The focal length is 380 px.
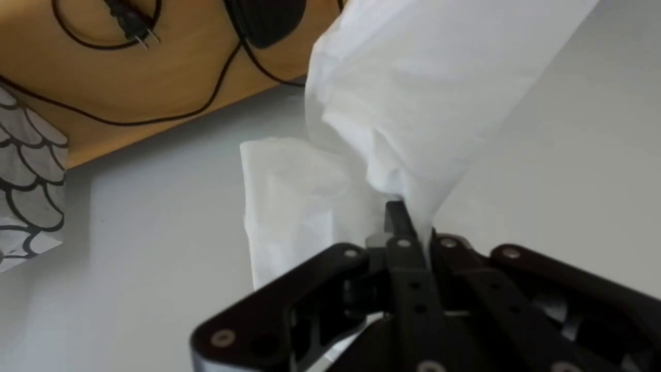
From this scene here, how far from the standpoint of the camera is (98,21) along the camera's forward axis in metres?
0.316

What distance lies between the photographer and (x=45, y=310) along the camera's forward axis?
1.183ft

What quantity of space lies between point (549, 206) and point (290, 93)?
1.013 feet

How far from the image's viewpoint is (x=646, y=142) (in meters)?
0.361

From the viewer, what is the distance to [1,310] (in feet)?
1.202

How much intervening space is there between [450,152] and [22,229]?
312 millimetres

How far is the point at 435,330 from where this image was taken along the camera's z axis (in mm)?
80

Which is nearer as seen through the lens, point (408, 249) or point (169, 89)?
point (408, 249)

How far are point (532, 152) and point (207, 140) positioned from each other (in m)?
0.352

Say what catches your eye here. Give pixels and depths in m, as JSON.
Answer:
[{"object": "tissue", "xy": [413, 108], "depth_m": 0.159}, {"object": "wall", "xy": [563, 196], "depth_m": 0.344}]

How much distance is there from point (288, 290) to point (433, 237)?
58 millimetres

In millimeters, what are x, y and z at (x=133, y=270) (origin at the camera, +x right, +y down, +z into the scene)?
(-195, 81, 371)

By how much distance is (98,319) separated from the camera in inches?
13.70

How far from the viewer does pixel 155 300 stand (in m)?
0.349

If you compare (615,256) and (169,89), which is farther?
(169,89)

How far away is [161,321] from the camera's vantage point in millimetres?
337

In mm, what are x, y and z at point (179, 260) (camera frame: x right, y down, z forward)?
(-149, 71, 369)

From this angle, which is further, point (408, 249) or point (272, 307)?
point (408, 249)
